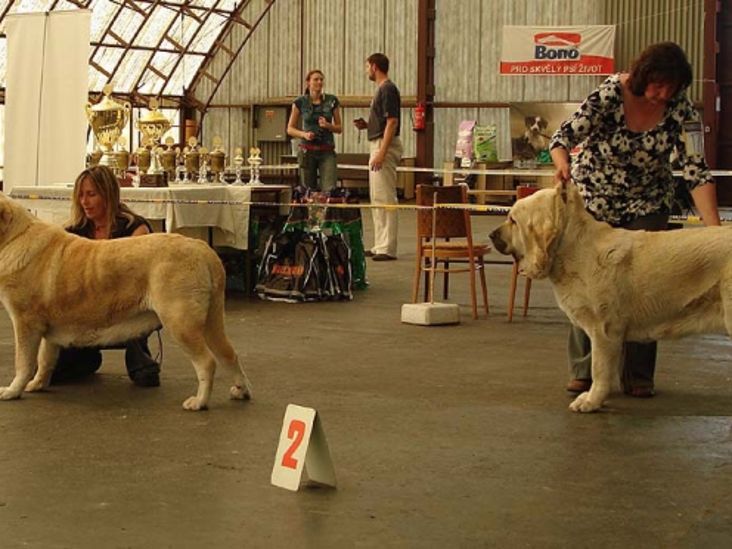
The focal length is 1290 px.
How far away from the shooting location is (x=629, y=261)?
5240 mm

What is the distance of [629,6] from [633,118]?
57.7 ft

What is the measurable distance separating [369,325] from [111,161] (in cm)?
271

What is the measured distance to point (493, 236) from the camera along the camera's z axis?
5.44m

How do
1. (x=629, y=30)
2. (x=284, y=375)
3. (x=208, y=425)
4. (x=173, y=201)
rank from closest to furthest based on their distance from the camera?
(x=208, y=425) < (x=284, y=375) < (x=173, y=201) < (x=629, y=30)

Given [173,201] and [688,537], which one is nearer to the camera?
[688,537]

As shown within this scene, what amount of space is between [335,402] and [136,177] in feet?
12.8

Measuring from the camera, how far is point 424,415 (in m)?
5.31

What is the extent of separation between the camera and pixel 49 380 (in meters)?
5.84

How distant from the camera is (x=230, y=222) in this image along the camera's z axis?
8932mm

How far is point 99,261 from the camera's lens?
5.48 meters

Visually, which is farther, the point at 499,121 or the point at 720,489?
the point at 499,121

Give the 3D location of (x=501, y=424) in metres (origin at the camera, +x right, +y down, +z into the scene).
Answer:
(0.54, 0.60, 5.16)

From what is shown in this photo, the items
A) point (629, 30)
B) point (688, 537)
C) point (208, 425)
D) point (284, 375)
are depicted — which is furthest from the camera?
point (629, 30)

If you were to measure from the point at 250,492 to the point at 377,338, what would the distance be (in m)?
3.38

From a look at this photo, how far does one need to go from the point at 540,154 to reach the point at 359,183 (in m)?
3.64

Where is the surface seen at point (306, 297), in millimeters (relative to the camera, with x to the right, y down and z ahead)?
(-421, 161, 9063)

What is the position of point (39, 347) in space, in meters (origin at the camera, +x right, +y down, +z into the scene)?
(-1.44, 0.32, 5.68)

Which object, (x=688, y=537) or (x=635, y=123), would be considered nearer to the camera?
(x=688, y=537)

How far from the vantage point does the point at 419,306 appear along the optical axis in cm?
803

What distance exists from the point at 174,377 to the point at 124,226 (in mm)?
757

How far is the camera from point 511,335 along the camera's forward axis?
302 inches

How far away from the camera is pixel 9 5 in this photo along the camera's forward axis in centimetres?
2258
